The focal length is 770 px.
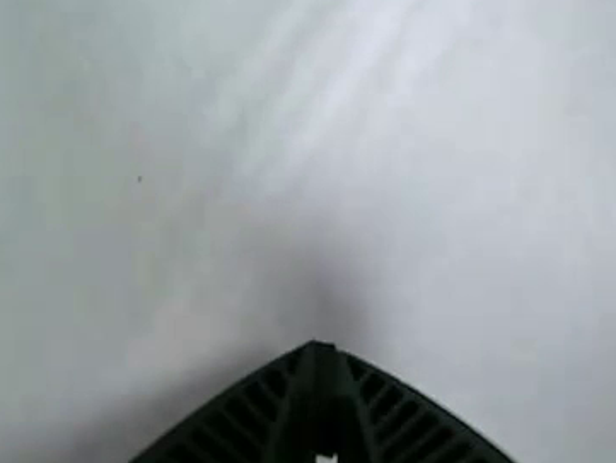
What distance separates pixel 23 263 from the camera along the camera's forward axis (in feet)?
0.474

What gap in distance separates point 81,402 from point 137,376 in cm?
1.1

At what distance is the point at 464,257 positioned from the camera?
140 millimetres

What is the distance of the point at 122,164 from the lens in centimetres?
14.6

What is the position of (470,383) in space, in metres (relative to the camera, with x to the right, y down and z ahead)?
(0.029, 0.027, 0.136)

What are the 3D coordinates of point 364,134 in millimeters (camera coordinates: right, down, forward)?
(11, -18, 144)

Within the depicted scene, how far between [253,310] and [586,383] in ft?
0.202

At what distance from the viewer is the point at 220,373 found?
139 mm

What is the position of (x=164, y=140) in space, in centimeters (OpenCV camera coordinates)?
(-2.6, -1.7, 14.6)

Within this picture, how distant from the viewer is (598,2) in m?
0.146

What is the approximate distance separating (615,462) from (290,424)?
0.205ft

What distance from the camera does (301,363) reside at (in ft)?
0.400

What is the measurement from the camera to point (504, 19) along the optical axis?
0.479 feet

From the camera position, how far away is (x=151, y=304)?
0.142m

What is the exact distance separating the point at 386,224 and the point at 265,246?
2.3 centimetres

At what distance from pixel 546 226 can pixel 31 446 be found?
0.329 ft

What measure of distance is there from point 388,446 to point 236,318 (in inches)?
1.85

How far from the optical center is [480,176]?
142 mm
